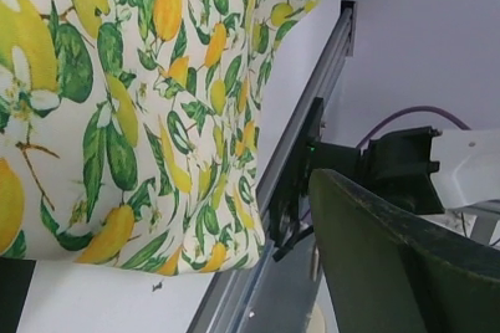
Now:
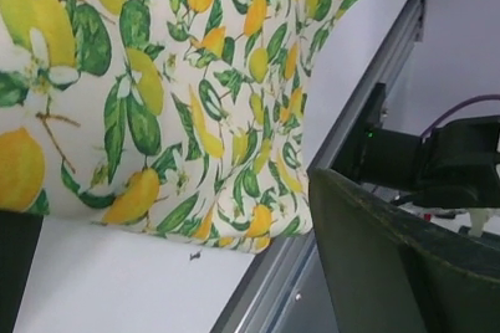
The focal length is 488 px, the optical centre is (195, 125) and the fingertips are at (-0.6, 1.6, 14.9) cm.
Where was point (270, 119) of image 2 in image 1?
[228, 153]
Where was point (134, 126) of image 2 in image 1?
[113, 158]
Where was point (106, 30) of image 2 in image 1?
[88, 53]
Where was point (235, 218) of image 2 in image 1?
[196, 257]
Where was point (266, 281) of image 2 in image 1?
[222, 301]
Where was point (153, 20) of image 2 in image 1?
[125, 46]
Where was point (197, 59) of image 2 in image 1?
[165, 89]
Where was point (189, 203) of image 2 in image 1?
[158, 241]
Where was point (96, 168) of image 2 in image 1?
[75, 204]
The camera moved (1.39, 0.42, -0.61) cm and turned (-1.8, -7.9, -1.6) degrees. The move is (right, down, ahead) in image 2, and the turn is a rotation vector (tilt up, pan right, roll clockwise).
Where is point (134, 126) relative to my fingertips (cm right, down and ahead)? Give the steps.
Match in image 1: (113, 158)
Lens distortion: small
Without the rotation = (113, 158) rotated by (1.8, 7.9, 1.6) degrees = (180, 141)
Parallax in x = 180 − 134 = 46 px
Pixels from centre = 180 − 195 = -15 px
Depth = (focal length × move right − pixels from centre × move ahead) / parallax = (488 × 1.39 − (-15) × (-0.61)) / 46 = (678.32 − 9.15) / 46 = 669.17 / 46 = 14.5 cm
Right of the camera = (x − centre x) × depth / focal length = (134 − 195) × 14.5 / 488 = -1.8 cm
Down from the camera = (y − centre y) × depth / focal length = (126 − 125) × 14.5 / 488 = 0.0 cm
Offset = (right, down, depth) − fingertips = (-1.8, 0.0, 14.5) − (-0.6, 1.6, 14.9) = (-1.2, -1.6, -0.4) cm
Between the fingers? maybe
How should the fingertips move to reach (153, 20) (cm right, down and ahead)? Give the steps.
Match in image 1: (125, 46)
Lens distortion: small
Without the rotation = (125, 46) rotated by (1.8, 7.9, 1.6) degrees = (195, 30)
Parallax in x = 195 − 153 = 42 px
Pixels from centre = 195 − 195 = 0 px
Depth = (focal length × move right − pixels from centre × move ahead) / parallax = (488 × 1.39 − 0 × (-0.61)) / 42 = (678.32 − 0) / 42 = 678.32 / 42 = 16.2 cm
Right of the camera = (x − centre x) × depth / focal length = (153 − 195) × 16.2 / 488 = -1.4 cm
Down from the camera = (y − centre y) × depth / focal length = (20 − 125) × 16.2 / 488 = -3.5 cm
Offset = (right, down, depth) − fingertips = (-1.4, -3.5, 16.2) − (-0.6, 1.6, 14.9) = (-0.8, -5.1, 1.3) cm
Between the fingers? no
